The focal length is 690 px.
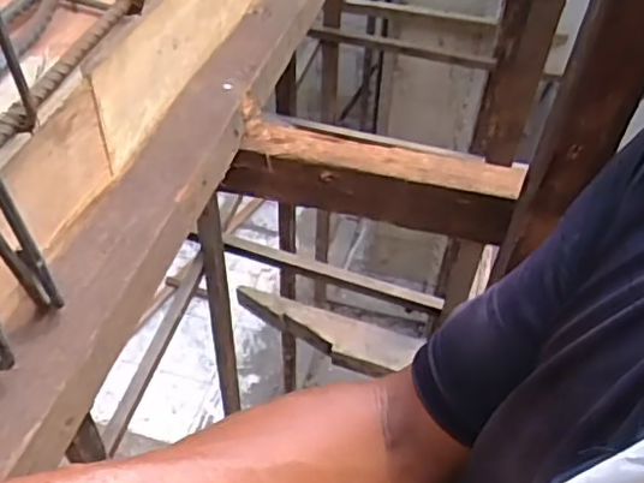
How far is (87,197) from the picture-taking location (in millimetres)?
570

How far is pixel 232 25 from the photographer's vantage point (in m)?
0.788

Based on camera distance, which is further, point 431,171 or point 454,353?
point 431,171

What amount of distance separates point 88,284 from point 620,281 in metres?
0.389

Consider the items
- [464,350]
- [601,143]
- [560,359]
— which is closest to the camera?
[560,359]

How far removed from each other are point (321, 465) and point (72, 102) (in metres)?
0.326

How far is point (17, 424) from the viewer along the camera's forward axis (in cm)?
44.6

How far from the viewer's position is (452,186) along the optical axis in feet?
2.331

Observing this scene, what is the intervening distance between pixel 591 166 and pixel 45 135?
41.8cm

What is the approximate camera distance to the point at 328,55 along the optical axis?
9.329 feet

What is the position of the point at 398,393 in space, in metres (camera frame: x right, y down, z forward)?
(0.043, 0.086, 0.391)

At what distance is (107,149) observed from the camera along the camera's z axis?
1.932ft

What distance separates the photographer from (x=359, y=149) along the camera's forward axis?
0.732 m

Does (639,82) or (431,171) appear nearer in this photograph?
(639,82)

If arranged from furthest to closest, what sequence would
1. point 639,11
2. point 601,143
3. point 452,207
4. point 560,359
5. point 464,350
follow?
point 452,207 → point 601,143 → point 639,11 → point 464,350 → point 560,359

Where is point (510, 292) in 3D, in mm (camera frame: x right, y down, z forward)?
(94, 26, 345)

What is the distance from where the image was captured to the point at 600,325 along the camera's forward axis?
26.7cm

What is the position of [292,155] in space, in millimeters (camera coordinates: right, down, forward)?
(-31, -91, 734)

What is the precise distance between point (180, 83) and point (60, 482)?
1.540 feet

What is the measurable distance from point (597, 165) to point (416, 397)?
0.281 metres

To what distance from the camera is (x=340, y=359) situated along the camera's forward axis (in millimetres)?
1687

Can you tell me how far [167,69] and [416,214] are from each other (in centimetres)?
29.5
